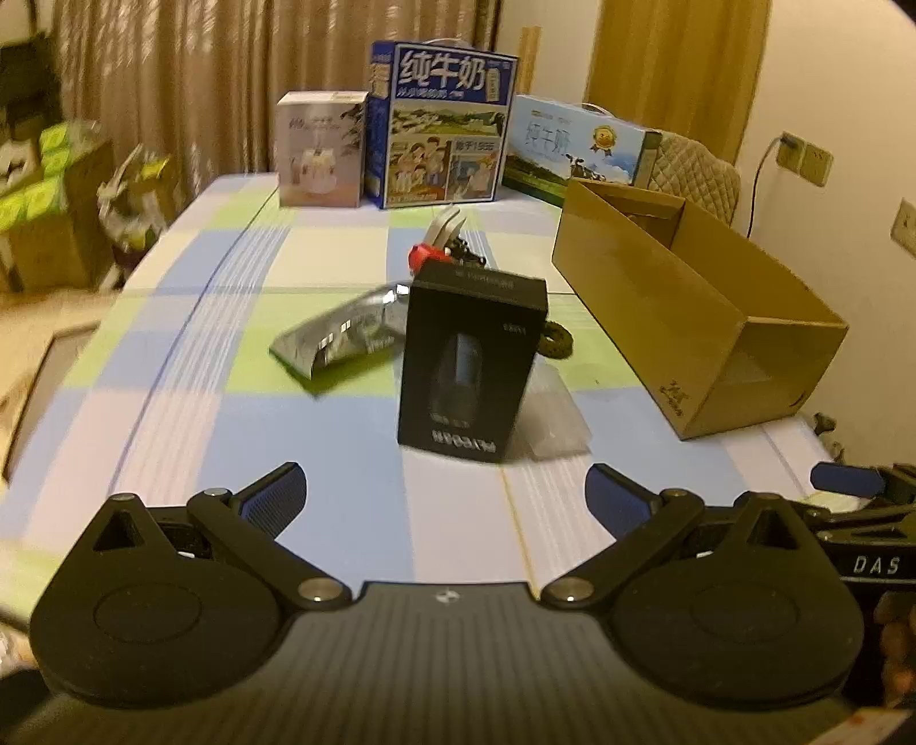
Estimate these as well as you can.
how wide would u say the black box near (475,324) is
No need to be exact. 8 cm
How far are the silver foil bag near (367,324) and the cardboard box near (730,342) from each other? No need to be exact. 30 cm
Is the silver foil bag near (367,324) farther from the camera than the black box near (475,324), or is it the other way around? The silver foil bag
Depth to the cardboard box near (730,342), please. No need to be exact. 28 cm
